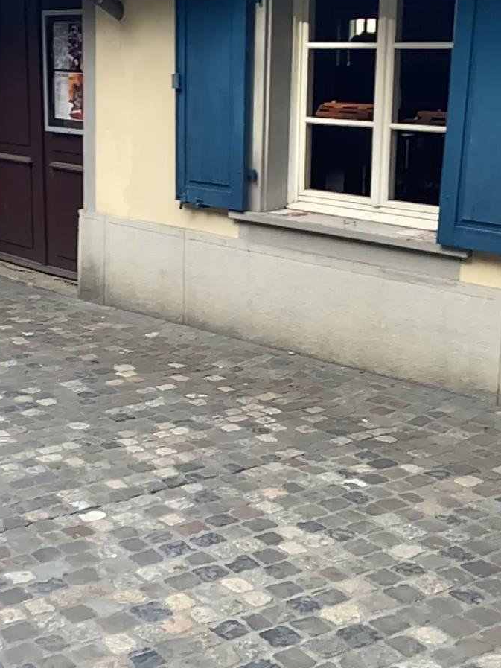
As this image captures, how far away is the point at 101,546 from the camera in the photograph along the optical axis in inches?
147

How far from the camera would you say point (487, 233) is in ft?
16.2

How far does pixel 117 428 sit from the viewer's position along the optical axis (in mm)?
4944

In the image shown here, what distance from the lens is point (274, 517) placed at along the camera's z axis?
13.1ft

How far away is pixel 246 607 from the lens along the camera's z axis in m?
3.36

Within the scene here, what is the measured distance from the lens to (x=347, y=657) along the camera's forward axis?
311 cm

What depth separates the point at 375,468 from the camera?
4.47 metres
